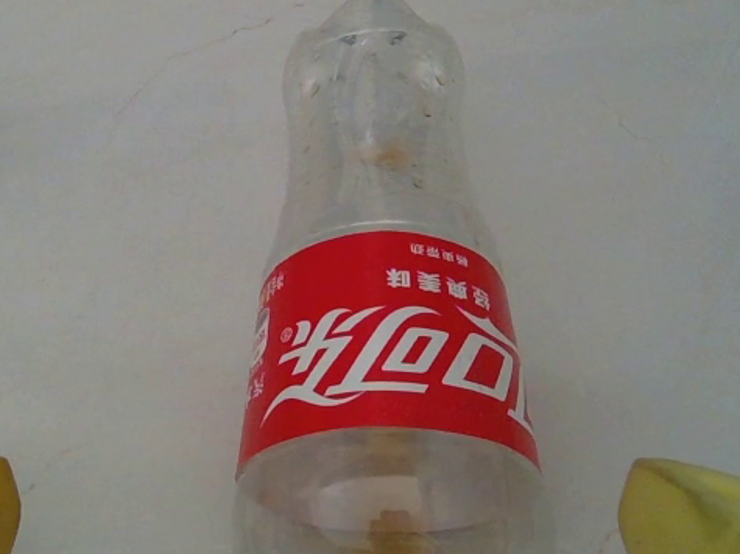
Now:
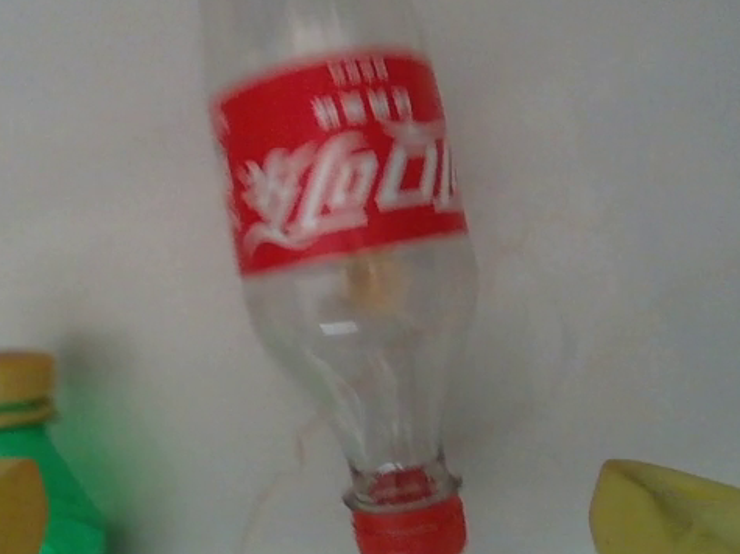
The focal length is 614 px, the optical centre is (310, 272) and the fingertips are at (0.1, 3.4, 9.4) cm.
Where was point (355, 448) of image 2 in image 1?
out of view
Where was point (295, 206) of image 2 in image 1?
[342, 363]
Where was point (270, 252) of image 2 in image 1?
[296, 409]
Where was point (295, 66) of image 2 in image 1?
[373, 231]
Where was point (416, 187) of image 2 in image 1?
[488, 384]
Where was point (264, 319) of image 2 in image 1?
[257, 514]
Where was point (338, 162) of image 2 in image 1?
[403, 326]
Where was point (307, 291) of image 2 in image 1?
[331, 471]
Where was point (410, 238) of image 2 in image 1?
[474, 432]
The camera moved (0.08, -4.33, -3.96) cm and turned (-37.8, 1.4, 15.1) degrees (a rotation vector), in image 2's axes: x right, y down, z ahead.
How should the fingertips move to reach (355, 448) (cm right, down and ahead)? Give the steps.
In image 1: out of view, so can't triangulate
Estimated depth ≈ 15.8 cm
Right of the camera = (x - centre x) × depth / focal length = (355 - 310) × 15.8 / 614 = 1.2 cm
Down from the camera = (y - centre y) × depth / focal length = (448 - 272) × 15.8 / 614 = 4.5 cm
From the fingertips = (right, down, depth) - fingertips = (1.2, 4.5, 15.8) - (0.1, 3.4, 9.4) = (1.1, 1.1, 6.4) cm
Between the fingers? no
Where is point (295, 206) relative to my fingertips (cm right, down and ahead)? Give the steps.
In image 1: (342, 363)
Lens distortion: small
With the camera's turn undone = (342, 363) rotated by (37.8, -1.4, -15.1) degrees = (296, -80)
Disparity in y = -80 - 206 = -286 px
Pixels from centre = -80 - 272 = -352 px
Depth = (focal length × move down - pixels from centre × move ahead) / disparity = (614 × (-4.33) - (-352) × (-3.96)) / (-286) = (-2658.62 - 1393.92) / (-286) = -4052.54 / (-286) = 14.2 cm
Right of the camera = (x - centre x) × depth / focal length = (295 - 310) × 14.2 / 614 = -0.3 cm
Down from the camera = (y - centre y) × depth / focal length = (206 - 272) × 14.2 / 614 = -1.5 cm
From the fingertips = (right, down, depth) - fingertips = (-0.3, -1.5, 14.2) - (0.1, 3.4, 9.4) = (-0.4, -4.9, 4.8) cm
Between the fingers? no
